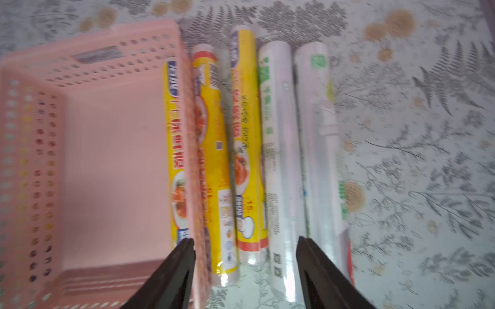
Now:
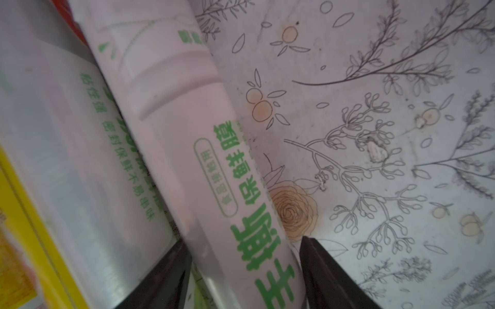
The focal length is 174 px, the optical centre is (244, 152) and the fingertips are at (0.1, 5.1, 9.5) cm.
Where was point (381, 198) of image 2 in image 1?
[394, 201]
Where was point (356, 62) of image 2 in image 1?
[390, 142]
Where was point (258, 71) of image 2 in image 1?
[351, 131]
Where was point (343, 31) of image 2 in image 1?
[387, 129]
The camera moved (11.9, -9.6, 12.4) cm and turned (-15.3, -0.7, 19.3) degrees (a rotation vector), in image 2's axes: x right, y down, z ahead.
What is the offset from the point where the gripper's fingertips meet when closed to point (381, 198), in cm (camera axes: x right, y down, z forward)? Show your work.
Match in image 1: (394, 201)
Lens distortion: small
Corrected for the turn = (394, 201) rotated by (15.3, 0.7, -19.3) degrees = (398, 102)
Shift in y = 102 − 198 = -96 px
Pixels from centre = 102 − 152 = -50 px
Depth = (focal length × move down − pixels from centre × move ahead) / shift = (174 × (-9.6) − (-50) × 12.4) / (-96) = (-1670.4 − (-620)) / (-96) = -1050.4 / (-96) = 10.9 cm
Right of the camera ≈ 8.6 cm
Down from the camera ≈ 2.7 cm
From the fingertips = (right, down, depth) − fingertips = (8.6, 2.7, 10.9) − (0.1, 5.1, 9.5) = (8.5, -2.4, 1.4) cm
Between the fingers? no
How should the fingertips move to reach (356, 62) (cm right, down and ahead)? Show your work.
Match in image 1: (390, 142)
Lens distortion: small
Corrected for the turn = (390, 142) rotated by (15.3, 0.7, -19.3) degrees = (387, 39)
Shift in x = 387 − 356 = 31 px
Pixels from centre = 387 − 244 = 143 px
Depth = (focal length × move right − pixels from centre × move ahead) / shift = (174 × 11.9 − 143 × 12.4) / 31 = (2070.6 − 1773.2) / 31 = 297.4 / 31 = 9.6 cm
Right of the camera ≈ 6.1 cm
Down from the camera ≈ -4.7 cm
From the fingertips = (right, down, depth) − fingertips = (6.1, -4.7, 9.6) − (0.1, 5.1, 9.5) = (6.0, -9.8, 0.1) cm
Between the fingers? no
